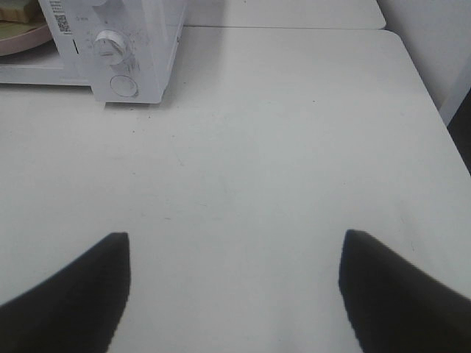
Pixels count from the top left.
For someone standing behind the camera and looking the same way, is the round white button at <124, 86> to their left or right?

left

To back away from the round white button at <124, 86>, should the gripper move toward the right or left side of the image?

right

